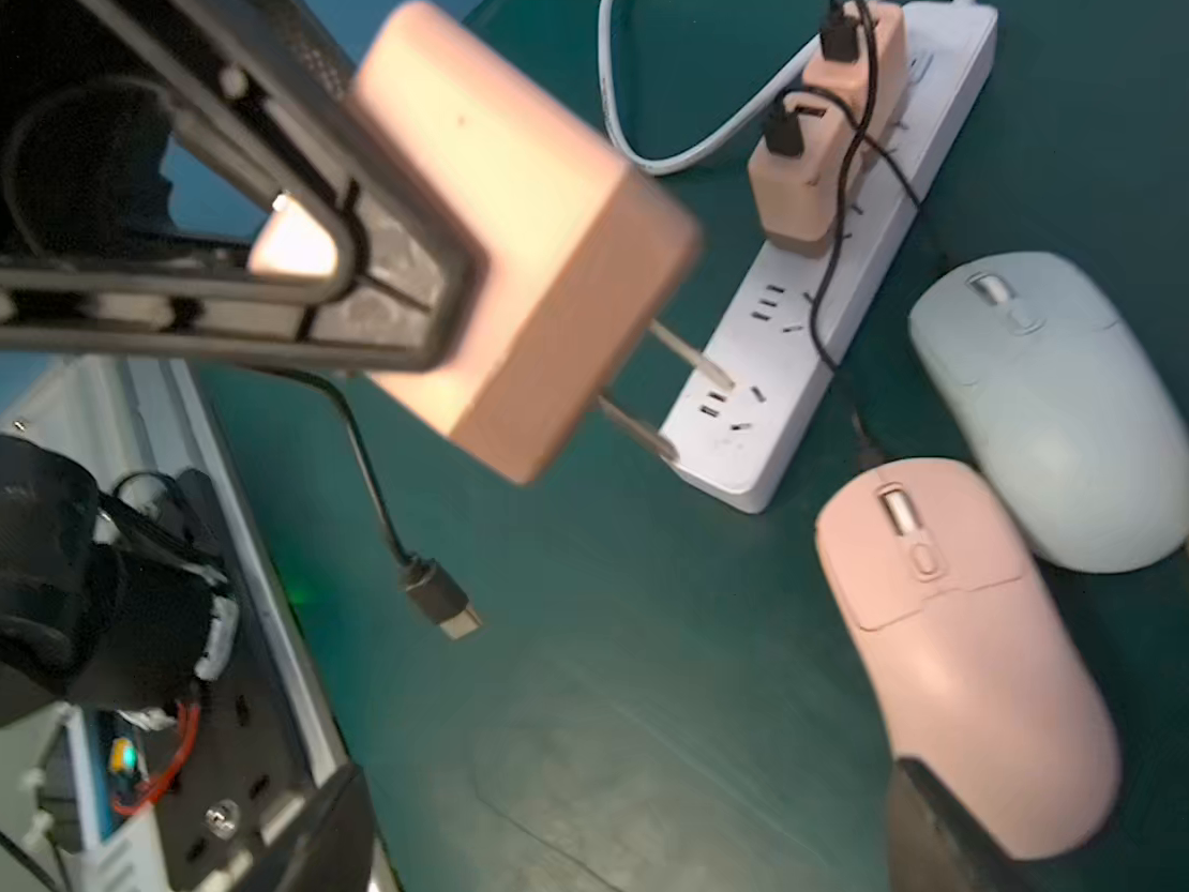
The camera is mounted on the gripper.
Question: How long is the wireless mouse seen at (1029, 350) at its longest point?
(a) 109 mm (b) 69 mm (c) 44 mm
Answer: a

